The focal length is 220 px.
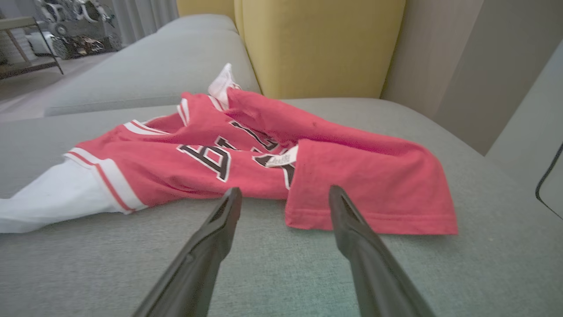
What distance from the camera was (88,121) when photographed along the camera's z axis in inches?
12.71

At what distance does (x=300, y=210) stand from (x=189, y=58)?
714 millimetres

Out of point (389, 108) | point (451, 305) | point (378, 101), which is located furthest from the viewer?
point (378, 101)

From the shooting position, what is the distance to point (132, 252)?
163 mm

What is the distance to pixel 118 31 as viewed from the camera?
8.718ft

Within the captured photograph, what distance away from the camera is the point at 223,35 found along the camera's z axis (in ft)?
3.72

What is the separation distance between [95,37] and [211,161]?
138.39 inches

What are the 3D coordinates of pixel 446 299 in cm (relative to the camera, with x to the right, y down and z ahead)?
(11.8, 8.9, 15.1)

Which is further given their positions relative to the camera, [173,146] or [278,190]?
[173,146]

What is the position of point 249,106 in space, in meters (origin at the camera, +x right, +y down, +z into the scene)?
(-0.037, -0.078, 0.241)

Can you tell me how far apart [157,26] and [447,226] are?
395.1 centimetres

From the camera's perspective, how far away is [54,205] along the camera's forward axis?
16.6cm

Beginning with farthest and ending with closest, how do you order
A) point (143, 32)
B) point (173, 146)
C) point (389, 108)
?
point (143, 32) > point (389, 108) > point (173, 146)

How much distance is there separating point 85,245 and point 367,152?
0.804ft

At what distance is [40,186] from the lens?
0.18 m

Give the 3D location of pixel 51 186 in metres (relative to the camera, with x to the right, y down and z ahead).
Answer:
(-0.203, 0.010, 0.182)

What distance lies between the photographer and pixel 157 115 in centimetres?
34.4

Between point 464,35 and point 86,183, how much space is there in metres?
0.59

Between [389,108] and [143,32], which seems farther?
[143,32]

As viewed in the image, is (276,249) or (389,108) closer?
(276,249)

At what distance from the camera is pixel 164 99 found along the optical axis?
52.8 cm

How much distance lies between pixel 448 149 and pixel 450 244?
0.17m

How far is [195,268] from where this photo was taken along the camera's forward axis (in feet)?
0.23
